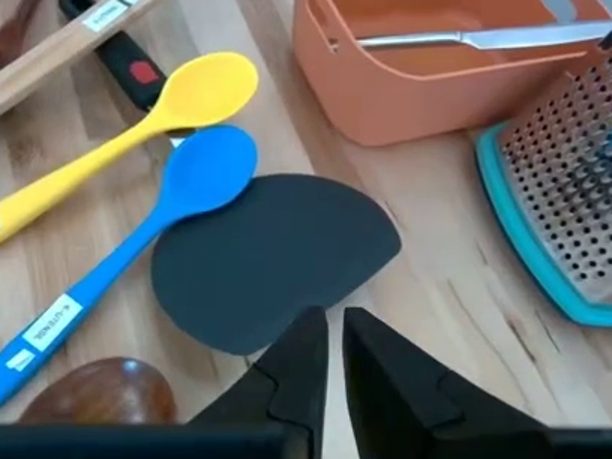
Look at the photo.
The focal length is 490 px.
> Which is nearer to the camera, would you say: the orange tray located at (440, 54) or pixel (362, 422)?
pixel (362, 422)
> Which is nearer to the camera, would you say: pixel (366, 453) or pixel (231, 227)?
pixel (366, 453)
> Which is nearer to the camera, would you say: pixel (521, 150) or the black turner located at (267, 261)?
the black turner located at (267, 261)
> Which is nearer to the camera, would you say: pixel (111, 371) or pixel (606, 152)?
pixel (111, 371)
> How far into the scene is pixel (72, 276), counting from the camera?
approximately 25.0cm
